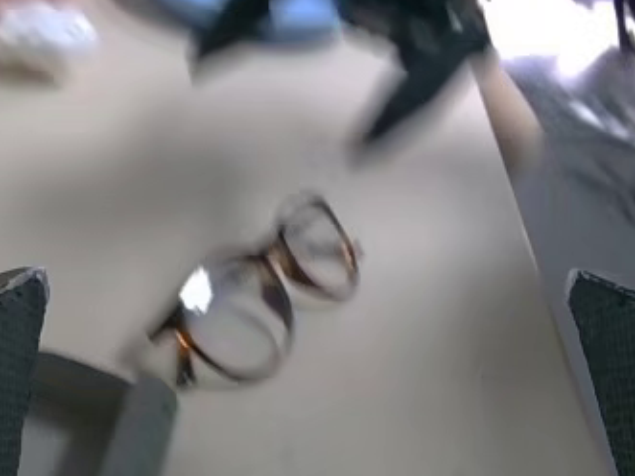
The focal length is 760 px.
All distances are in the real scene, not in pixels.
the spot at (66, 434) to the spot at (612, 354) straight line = 18.7 centimetres
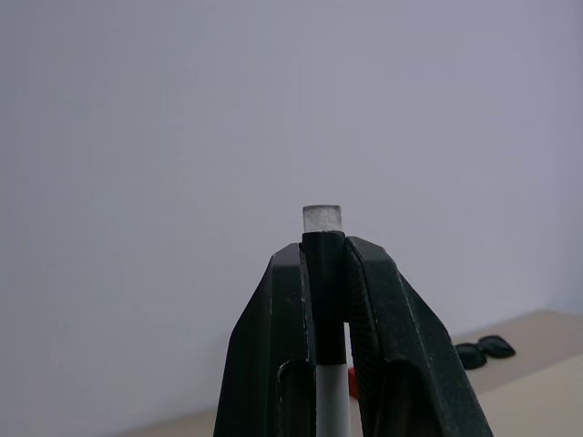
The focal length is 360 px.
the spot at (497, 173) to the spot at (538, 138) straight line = 16.1 centimetres
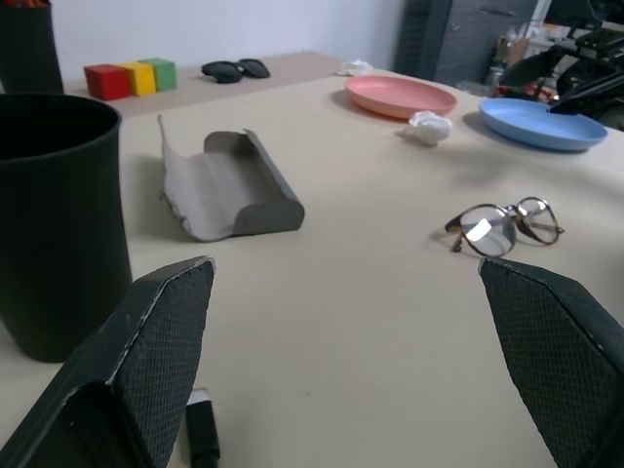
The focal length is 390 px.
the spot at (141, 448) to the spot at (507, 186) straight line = 44.5 centimetres
